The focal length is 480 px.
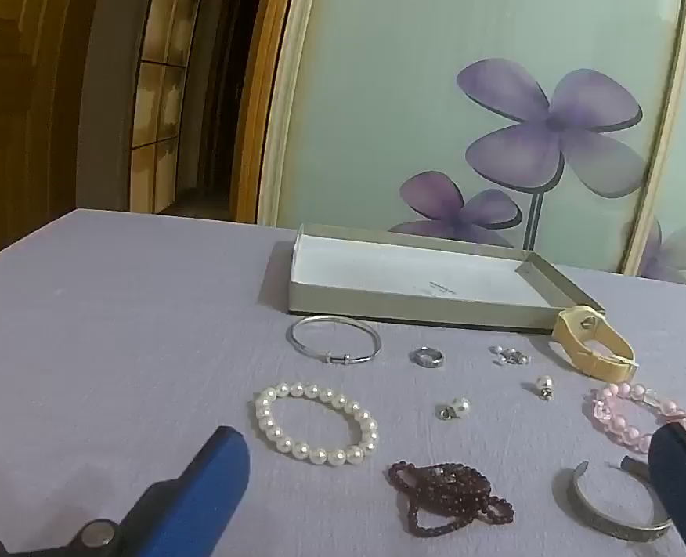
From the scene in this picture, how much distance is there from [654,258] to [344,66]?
0.867 metres

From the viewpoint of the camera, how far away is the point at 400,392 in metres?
0.309

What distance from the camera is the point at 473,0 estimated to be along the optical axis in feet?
2.641

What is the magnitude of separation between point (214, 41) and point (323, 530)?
12.716 feet

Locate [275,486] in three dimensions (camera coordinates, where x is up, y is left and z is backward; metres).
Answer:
(-0.100, 0.037, -0.220)

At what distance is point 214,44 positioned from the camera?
3.393 m

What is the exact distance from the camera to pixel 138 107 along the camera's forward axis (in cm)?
252.0

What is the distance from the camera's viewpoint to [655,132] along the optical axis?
2.889ft

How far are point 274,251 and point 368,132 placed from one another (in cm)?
46.0

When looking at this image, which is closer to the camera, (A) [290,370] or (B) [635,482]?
(B) [635,482]

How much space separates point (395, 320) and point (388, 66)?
631 millimetres

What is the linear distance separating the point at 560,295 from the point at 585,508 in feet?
1.051

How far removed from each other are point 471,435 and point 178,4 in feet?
10.829

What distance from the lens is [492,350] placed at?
1.226 ft

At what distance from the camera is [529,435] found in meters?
0.271

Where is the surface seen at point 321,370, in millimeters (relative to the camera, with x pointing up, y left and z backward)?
(-62, 16, -326)

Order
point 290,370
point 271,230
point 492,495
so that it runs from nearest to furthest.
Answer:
1. point 492,495
2. point 290,370
3. point 271,230

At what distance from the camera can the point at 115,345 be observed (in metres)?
0.318

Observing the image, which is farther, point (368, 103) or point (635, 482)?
point (368, 103)

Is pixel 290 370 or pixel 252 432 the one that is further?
pixel 290 370

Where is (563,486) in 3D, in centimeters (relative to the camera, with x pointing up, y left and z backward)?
(-11.7, -11.8, -22.9)

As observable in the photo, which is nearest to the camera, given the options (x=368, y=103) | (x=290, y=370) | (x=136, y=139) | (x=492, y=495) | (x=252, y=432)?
(x=492, y=495)

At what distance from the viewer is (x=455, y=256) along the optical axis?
583 mm
